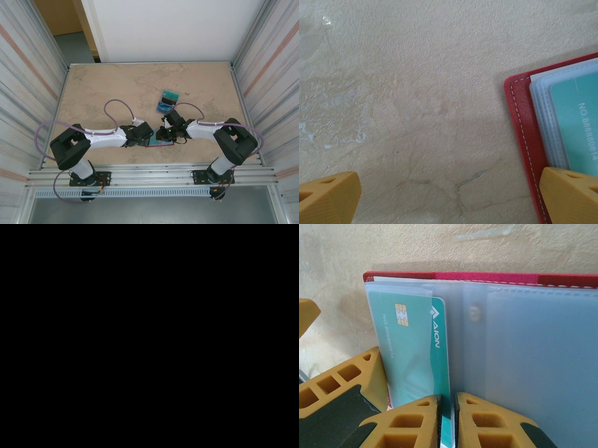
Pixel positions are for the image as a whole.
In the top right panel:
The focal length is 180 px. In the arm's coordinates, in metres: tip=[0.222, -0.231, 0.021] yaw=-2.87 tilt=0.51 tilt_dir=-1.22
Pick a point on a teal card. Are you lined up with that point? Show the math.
Teal card: at (575, 122)
Going straight down, the gripper lands at: (448, 173)
Gap right in the picture ~ 0.059 m
Gap up in the picture ~ 0.029 m
Picture right, in the arm's axes = (cos(yaw), sin(yaw)) = (cos(-2.87), sin(-2.87)) = (-0.963, -0.268)
Picture up, in the arm's axes = (-sin(yaw), cos(yaw)) = (0.268, -0.963)
Move = gap right * picture right + gap up * picture up = 0.059 * (-0.963, -0.268) + 0.029 * (0.268, -0.963) = (-0.049, -0.044) m
Goal = tip + move = (0.222, -0.231) + (-0.049, -0.044) = (0.173, -0.275) m
Length of the move = sqrt((-0.049)**2 + (-0.044)**2) = 0.066 m
Lined up (within 0.02 m)? 0.066 >= 0.02, so no
